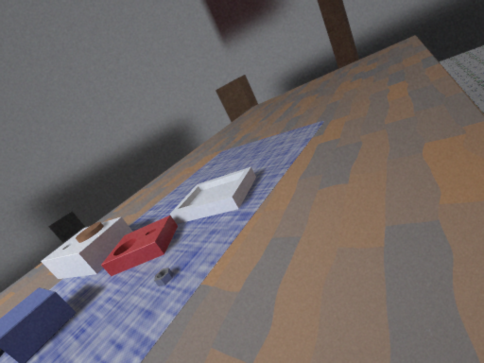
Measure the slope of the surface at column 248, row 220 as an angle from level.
1 deg
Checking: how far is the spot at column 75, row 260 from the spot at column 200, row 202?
15.9 cm
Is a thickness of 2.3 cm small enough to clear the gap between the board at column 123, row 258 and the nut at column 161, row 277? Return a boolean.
true
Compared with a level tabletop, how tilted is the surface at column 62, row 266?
90 deg
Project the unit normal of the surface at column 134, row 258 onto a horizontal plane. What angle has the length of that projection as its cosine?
0 deg
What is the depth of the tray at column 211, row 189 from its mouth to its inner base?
0.8 cm
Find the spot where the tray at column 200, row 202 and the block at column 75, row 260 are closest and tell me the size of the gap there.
7.4 cm
